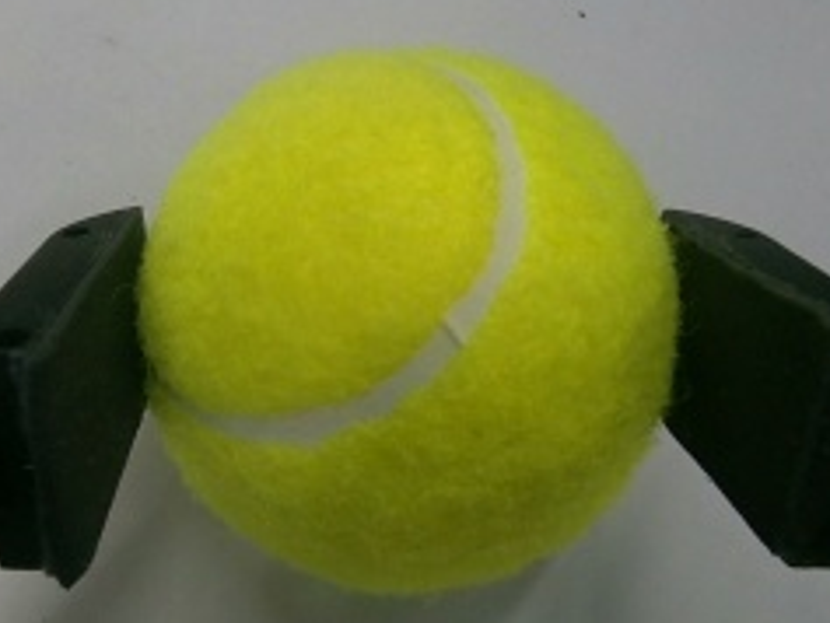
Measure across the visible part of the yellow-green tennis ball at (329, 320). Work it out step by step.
Real size ≈ 5.4 cm
Edges: (141, 320), (674, 320)
Size in the image = 674 - 141 = 533 px
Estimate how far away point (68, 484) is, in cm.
7.6
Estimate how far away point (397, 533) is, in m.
0.069
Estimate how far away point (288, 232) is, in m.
0.064
